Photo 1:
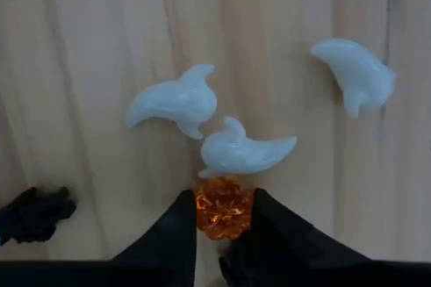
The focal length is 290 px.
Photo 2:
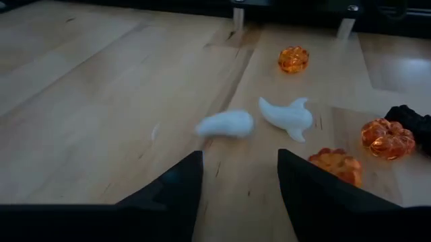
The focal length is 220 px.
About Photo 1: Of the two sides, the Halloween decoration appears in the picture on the left.
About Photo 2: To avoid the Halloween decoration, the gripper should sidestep left.
